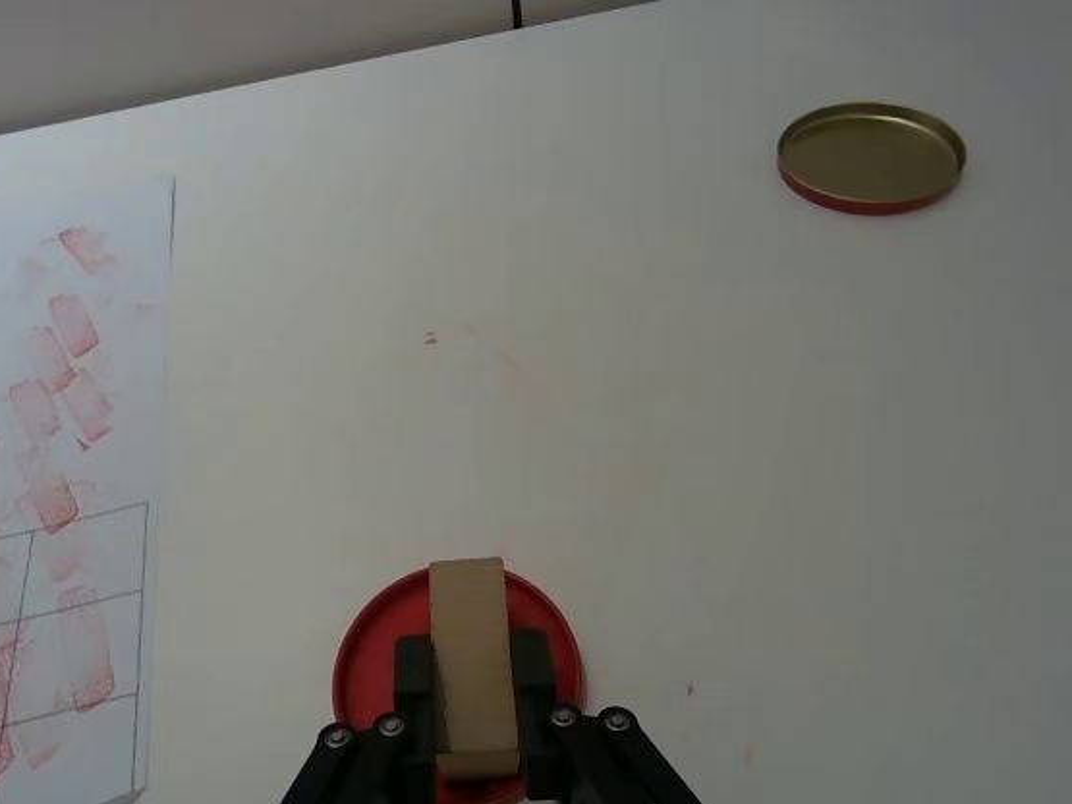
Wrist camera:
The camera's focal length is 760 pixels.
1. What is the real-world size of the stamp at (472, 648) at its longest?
Around 4.8 cm
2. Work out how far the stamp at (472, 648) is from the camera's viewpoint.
Around 17.1 cm
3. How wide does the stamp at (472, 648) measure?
Around 1.6 cm
